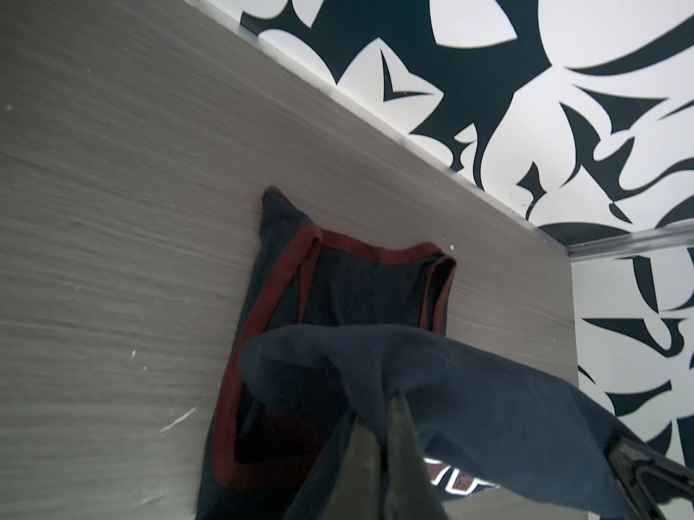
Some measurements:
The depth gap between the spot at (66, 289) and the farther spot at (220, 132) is 72 millimetres.
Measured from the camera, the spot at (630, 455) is 145 millimetres away.
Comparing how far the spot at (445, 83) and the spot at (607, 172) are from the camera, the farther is the spot at (607, 172).
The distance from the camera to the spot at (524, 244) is 561 millimetres.
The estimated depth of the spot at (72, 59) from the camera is 242 millimetres.
